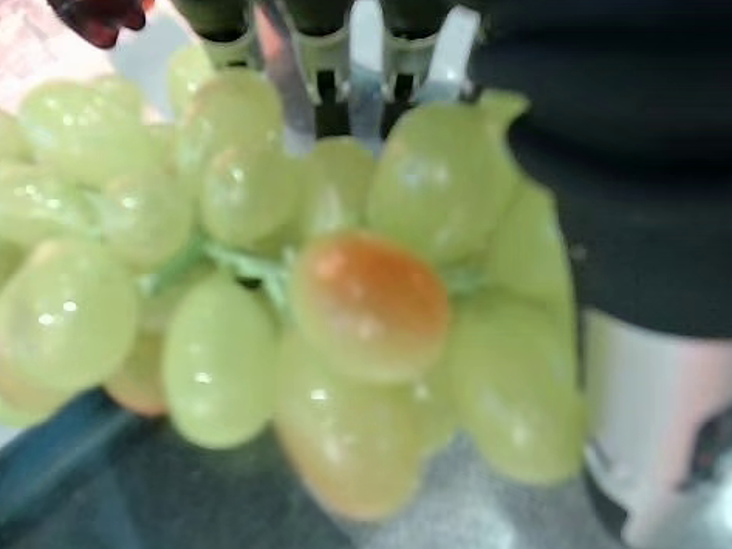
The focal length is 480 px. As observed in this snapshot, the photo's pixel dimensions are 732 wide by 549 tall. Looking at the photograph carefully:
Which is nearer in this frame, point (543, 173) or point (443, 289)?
point (543, 173)

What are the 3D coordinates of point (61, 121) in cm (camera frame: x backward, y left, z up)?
(-10.8, 6.9, 3.5)

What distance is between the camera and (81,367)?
0.094 metres

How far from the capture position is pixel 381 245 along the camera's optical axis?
0.086 m

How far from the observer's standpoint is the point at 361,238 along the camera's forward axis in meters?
0.085

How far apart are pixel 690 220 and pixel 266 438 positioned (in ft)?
0.463

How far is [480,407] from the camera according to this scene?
3.66 inches

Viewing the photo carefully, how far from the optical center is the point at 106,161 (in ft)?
0.359

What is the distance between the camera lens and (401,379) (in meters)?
0.091

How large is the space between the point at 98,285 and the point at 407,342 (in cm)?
6.2

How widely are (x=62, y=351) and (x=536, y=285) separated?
92 millimetres

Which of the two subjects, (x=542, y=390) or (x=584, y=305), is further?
(x=542, y=390)

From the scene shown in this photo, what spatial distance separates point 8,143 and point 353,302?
0.097 m

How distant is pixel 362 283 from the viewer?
0.082 m

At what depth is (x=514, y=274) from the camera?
0.096 m

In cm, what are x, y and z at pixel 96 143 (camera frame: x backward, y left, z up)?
(-10.9, 6.1, 3.0)
